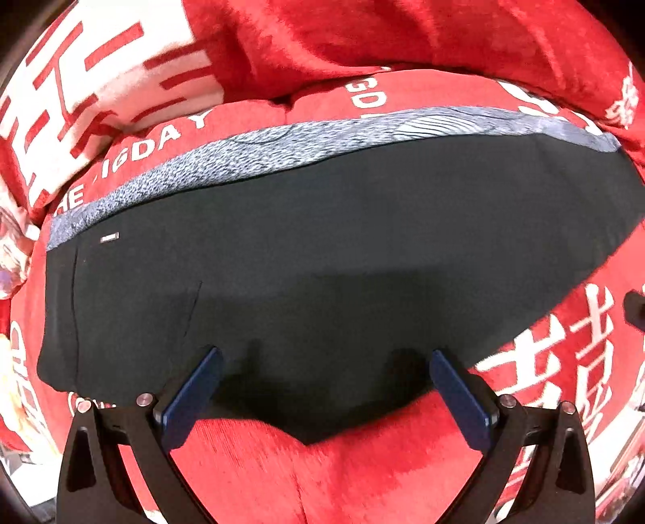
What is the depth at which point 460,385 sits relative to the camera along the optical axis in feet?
0.259

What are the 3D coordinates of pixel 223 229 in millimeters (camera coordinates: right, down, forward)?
(-68, -30, 157)

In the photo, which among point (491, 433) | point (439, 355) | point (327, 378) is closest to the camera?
point (491, 433)

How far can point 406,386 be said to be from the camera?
4.96 inches

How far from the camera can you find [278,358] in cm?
13.5

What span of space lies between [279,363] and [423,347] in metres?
0.082

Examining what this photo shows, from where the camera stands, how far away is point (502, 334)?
12.6 centimetres

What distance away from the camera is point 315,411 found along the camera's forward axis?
12.6 cm

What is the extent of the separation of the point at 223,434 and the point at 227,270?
106 mm

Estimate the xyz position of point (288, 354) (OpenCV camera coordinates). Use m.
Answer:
(-0.020, 0.045, 0.135)

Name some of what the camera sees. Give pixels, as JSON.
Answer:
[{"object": "red blanket", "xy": [363, 463]}, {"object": "black pants", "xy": [322, 258]}]

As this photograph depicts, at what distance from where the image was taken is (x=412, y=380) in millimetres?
126

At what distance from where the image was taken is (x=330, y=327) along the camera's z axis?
13.8 centimetres

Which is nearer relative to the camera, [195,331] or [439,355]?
[439,355]

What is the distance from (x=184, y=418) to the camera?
2.68 inches

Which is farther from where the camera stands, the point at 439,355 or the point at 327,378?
the point at 327,378

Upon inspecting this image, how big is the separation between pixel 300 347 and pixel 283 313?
2.2cm

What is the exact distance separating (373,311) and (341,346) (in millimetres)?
26
